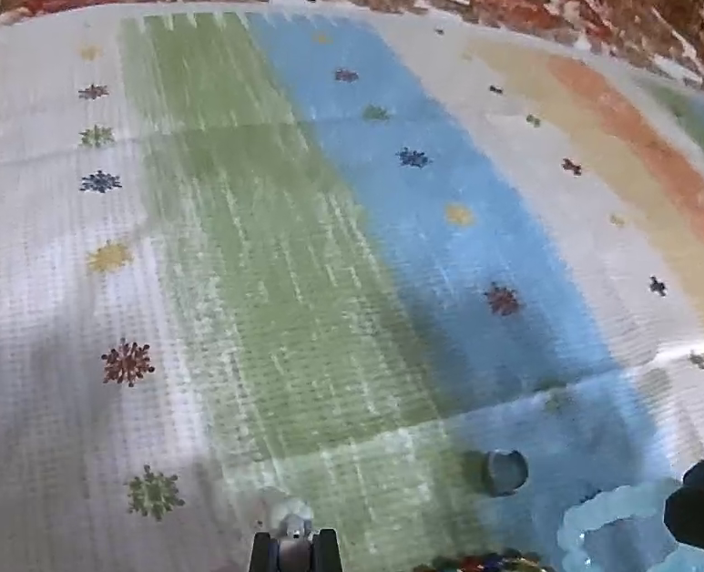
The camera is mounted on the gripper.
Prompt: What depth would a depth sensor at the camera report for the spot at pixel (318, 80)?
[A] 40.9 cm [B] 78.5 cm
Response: [A] 40.9 cm

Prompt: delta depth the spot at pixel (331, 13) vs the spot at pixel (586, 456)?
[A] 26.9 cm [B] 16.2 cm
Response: [A] 26.9 cm

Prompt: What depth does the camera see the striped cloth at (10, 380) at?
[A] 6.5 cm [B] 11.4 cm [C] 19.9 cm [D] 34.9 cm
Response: [C] 19.9 cm

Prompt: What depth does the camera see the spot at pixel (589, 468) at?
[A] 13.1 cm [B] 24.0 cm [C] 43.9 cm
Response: [B] 24.0 cm

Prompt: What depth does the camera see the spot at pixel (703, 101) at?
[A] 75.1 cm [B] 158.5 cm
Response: [A] 75.1 cm

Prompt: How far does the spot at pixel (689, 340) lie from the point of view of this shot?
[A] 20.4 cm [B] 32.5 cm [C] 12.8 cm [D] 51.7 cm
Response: [B] 32.5 cm

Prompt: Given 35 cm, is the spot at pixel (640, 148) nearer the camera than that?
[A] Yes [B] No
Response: [B] No

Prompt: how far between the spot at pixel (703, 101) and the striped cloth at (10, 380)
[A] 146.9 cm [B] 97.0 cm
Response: [B] 97.0 cm

